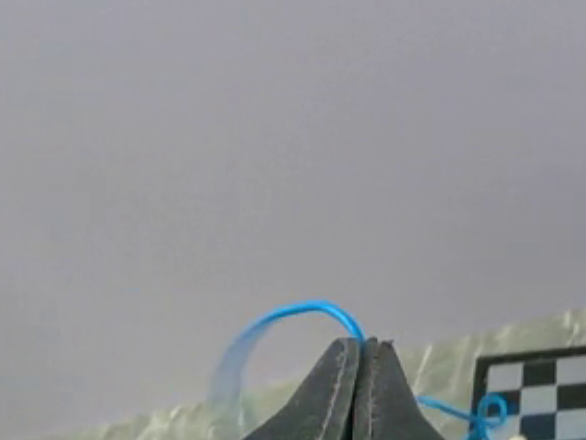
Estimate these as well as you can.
Which one is closer up, the spot at (576, 19) or the spot at (169, 217)? Answer: spot at (576, 19)
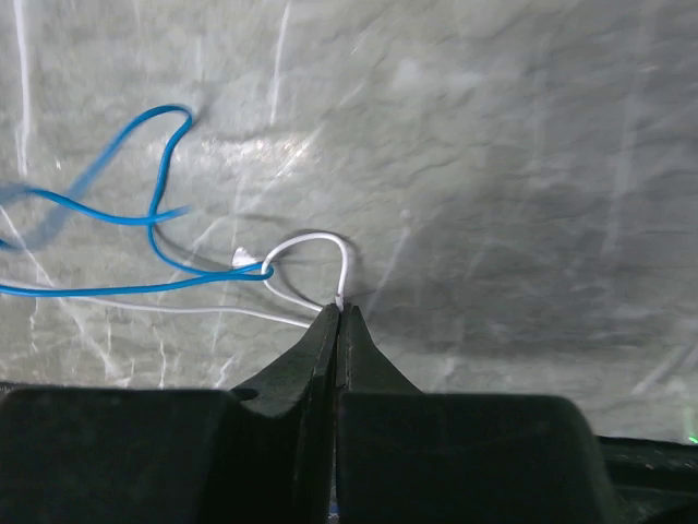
Which one is closer up, the spot at (602, 28) or the spot at (533, 295)? Answer: spot at (602, 28)
